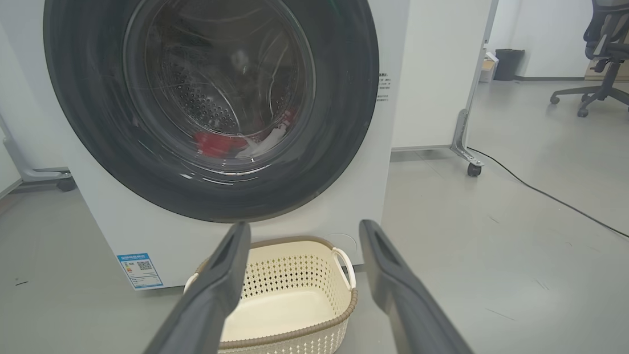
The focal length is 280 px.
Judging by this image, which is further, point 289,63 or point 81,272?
point 81,272

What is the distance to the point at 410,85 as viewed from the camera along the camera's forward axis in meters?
1.124

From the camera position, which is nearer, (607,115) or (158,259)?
(158,259)

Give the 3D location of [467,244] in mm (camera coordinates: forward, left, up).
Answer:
(785, -428, -189)

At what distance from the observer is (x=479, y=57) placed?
43.62 inches

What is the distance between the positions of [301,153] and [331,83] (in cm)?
12.4

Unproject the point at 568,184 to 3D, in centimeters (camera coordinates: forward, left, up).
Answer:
(109.6, -98.9, -3.1)

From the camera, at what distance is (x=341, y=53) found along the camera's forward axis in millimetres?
421

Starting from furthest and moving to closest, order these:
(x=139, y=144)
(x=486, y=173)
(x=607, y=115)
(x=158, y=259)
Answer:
1. (x=607, y=115)
2. (x=486, y=173)
3. (x=158, y=259)
4. (x=139, y=144)

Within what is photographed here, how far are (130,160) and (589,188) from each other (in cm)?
149.8

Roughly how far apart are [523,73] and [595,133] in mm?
1737

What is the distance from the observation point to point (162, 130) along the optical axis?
48.3 cm

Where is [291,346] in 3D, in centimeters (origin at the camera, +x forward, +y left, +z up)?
(39.0, 3.4, -25.0)

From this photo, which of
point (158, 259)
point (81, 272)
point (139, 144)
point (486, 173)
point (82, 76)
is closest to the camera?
point (82, 76)

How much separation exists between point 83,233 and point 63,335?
15.90 inches

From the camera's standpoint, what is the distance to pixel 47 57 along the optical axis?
0.361 meters

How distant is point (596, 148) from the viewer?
143.7cm

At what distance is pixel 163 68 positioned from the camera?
0.461 metres

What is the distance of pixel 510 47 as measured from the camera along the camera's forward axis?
10.294ft

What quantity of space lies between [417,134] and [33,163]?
1567 mm

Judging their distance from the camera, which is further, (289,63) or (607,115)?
(607,115)

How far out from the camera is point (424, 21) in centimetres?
102.1

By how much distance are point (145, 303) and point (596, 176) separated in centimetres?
167.8
